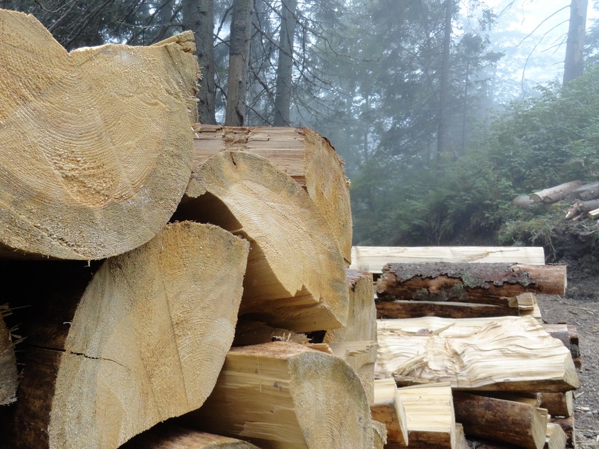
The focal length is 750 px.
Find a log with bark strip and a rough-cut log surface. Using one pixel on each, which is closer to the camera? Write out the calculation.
Log with bark strip: pixel (468, 282), depth ≈ 364.9 cm
Rough-cut log surface: pixel (443, 255), depth ≈ 439.5 cm
Comparison: 364.9 < 439.5
Closer: log with bark strip
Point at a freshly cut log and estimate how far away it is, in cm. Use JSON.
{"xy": [475, 353], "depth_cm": 302.1}
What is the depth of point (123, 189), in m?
1.677
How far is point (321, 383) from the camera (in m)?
1.911
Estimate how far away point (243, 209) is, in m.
2.034
